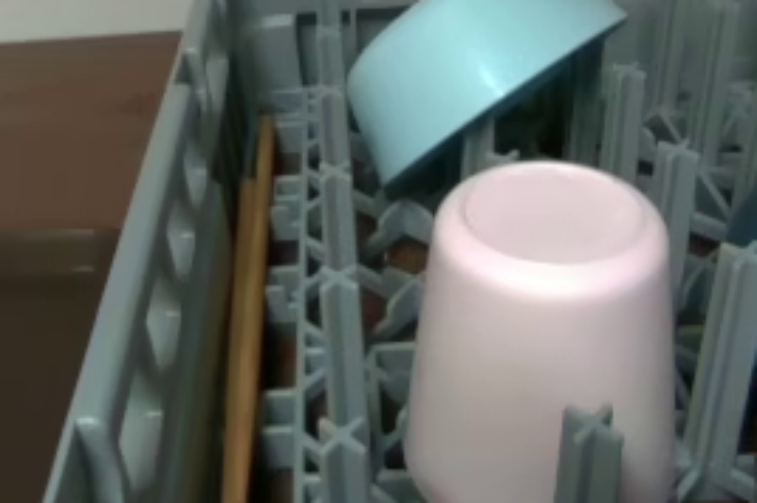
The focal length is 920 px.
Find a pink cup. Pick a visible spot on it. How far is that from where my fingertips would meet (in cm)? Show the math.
Where the fingertips would meet: pixel (285, 482), depth ≈ 9.5 cm
Pink cup: pixel (538, 351), depth ≈ 21.4 cm
Forward = object depth - fingertip depth = 21.4 - 9.5 = 11.9 cm
Right of the fingertips ≈ 5.9 cm
Down from the fingertips ≈ 1.3 cm
Distance = sqrt(forward^2 + right^2 + down^2) = sqrt(11.9^2 + 5.9^2 + 1.3^2) = 13.3 cm
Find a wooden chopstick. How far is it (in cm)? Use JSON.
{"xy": [247, 380], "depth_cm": 30.4}
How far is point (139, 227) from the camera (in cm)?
25.8
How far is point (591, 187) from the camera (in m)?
0.236
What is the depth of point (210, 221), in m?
0.333
